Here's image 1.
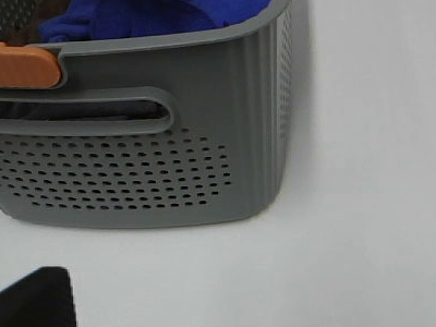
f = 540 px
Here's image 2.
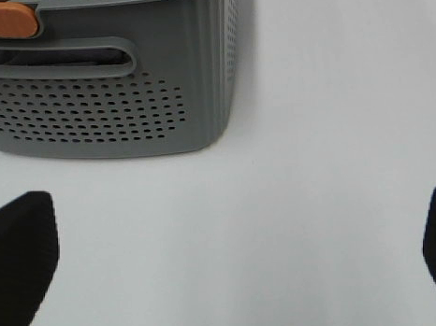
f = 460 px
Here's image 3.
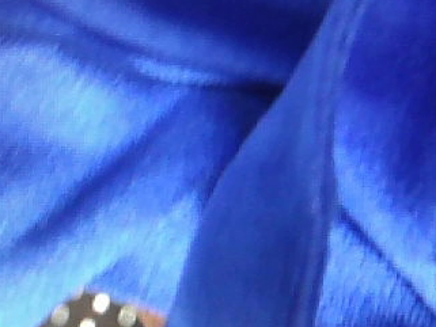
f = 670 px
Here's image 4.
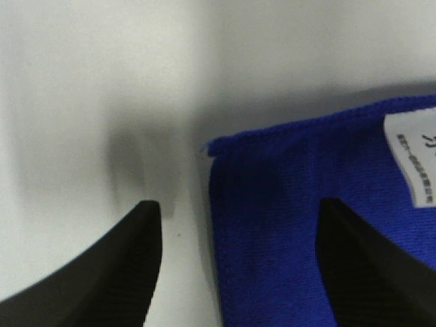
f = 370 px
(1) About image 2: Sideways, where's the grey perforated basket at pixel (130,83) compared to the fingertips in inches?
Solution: 3.1 to the left
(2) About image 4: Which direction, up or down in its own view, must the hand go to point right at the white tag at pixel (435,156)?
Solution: up
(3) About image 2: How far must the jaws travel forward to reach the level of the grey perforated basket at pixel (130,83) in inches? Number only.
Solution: 8.7
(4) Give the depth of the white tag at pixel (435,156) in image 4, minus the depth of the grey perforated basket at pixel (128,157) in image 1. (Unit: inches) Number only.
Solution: -8.5
